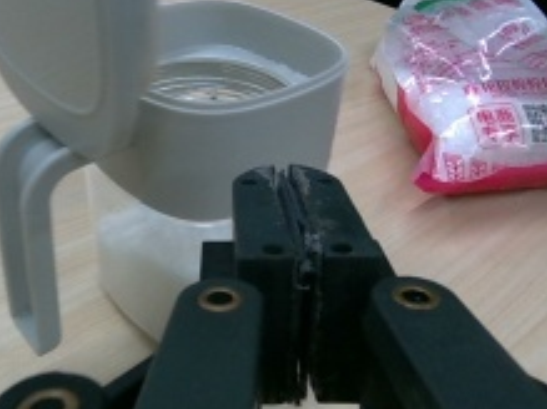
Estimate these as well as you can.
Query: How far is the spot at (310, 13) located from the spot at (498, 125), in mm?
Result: 286 millimeters or so.
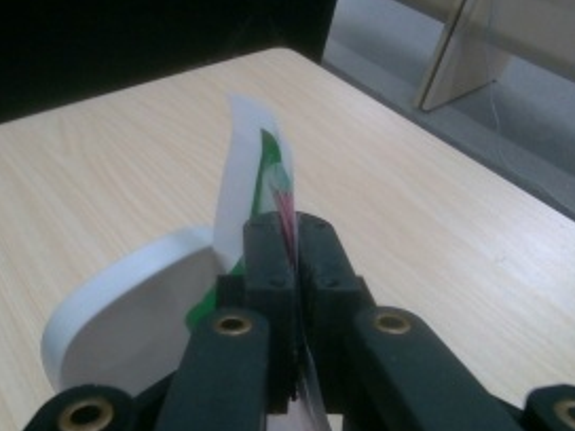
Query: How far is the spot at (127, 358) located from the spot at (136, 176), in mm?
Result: 293 millimeters or so.
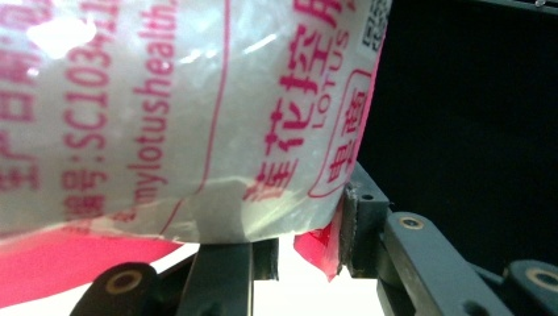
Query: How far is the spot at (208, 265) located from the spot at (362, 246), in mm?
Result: 42 millimeters or so.
